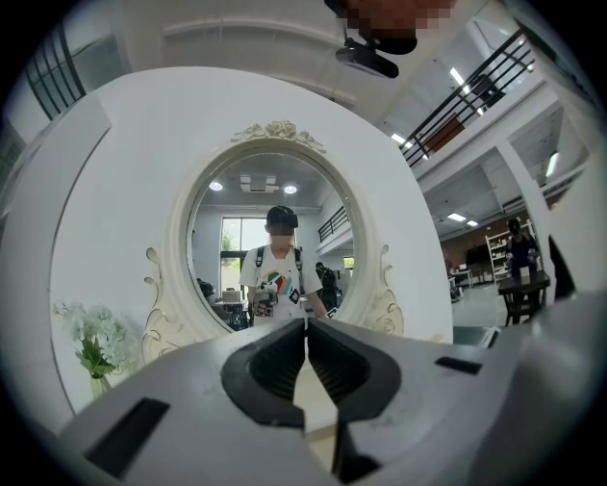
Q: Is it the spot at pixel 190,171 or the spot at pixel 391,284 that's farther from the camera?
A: the spot at pixel 391,284
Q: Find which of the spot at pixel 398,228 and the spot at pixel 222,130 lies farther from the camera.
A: the spot at pixel 398,228
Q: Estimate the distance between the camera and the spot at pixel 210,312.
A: 253 millimetres
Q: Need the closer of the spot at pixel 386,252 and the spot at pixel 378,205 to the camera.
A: the spot at pixel 386,252
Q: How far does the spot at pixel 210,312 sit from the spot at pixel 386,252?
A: 474 millimetres
